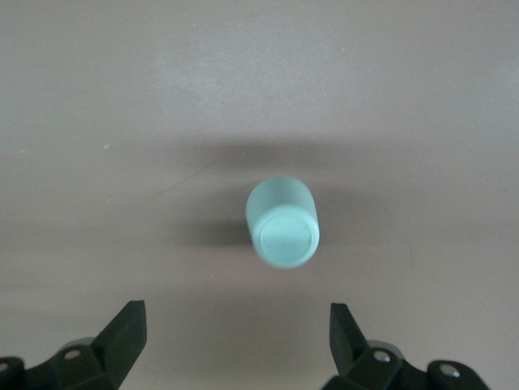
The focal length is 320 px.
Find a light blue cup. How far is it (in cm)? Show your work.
Pixel: (280, 210)
Opposite edges: (250, 231), (316, 214)
Size in pixels = sqrt((316 - 250)^2 + (231 - 214)^2) = 68 px
Actual size: about 5.8 cm
Distance = focal length * actual size / size in pixels = 320 * 5.8 / 68 = 27.3 cm
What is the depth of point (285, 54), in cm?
30.3
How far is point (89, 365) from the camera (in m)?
0.10
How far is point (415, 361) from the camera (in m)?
0.39
